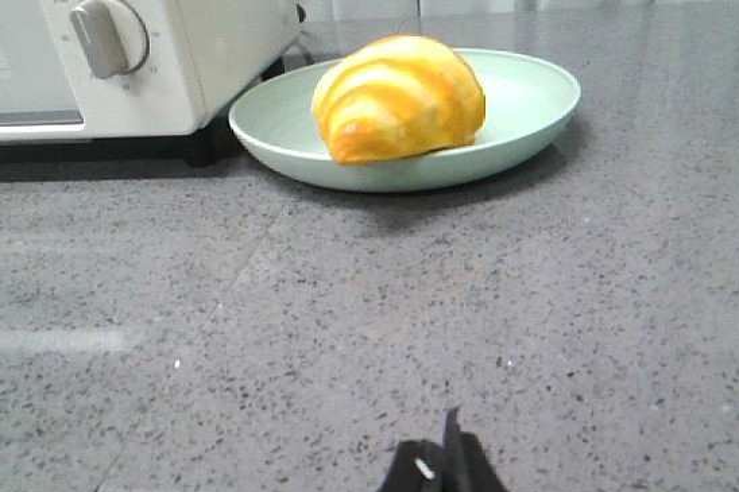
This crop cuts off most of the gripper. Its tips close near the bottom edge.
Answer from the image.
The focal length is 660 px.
The arm's lateral step to align the jaws with the plate seen at (526,113) is 5.4 cm to the right.
The plate seen at (526,113) lies at roughly 39.8 cm from the camera.
